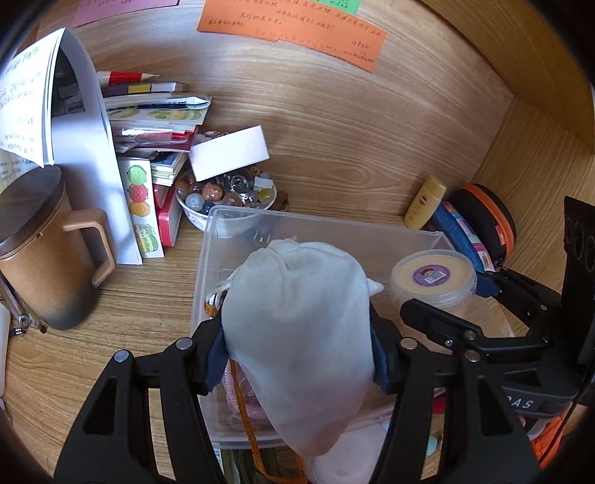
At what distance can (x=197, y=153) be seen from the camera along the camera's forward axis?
18.2cm

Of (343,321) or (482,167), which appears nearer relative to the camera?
(343,321)

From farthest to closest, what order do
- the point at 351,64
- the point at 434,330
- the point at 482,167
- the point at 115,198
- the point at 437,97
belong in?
the point at 482,167, the point at 437,97, the point at 351,64, the point at 115,198, the point at 434,330

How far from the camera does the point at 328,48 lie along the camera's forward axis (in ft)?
0.617

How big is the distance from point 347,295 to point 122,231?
0.191m

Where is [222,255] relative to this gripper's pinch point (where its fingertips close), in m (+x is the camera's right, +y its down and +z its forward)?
(-0.076, -0.020, 0.094)

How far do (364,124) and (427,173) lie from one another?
16.8 cm

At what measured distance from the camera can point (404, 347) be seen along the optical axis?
2.83 inches

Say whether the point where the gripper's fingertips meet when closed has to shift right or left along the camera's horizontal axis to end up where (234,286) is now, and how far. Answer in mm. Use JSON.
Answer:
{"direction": "left", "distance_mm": 26}

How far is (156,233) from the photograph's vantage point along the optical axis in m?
0.182

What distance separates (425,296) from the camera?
12.7 centimetres

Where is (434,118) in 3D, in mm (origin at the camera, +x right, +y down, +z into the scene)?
(214, -191, 271)

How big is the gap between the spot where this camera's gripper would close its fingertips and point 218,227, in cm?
10.9

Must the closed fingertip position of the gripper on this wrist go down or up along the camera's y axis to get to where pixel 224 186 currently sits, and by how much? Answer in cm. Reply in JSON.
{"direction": "up", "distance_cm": 8.7}

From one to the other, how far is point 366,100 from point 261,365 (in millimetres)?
300

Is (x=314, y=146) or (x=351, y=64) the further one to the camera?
(x=314, y=146)

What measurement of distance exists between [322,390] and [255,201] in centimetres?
18.2

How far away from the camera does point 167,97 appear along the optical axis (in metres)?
0.142

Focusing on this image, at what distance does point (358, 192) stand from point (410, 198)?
0.118 metres

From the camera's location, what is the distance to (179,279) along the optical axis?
0.645 ft

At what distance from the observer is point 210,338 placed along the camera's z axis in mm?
79

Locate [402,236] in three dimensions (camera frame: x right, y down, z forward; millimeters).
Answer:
(112, -5, 227)

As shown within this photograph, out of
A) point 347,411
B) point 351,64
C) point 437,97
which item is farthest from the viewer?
point 437,97

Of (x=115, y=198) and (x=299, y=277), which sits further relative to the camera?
(x=115, y=198)

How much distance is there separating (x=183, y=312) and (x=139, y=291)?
50 mm

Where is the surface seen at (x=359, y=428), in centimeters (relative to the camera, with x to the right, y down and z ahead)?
(4.2, 12.8, 11.3)

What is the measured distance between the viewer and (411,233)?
225 mm
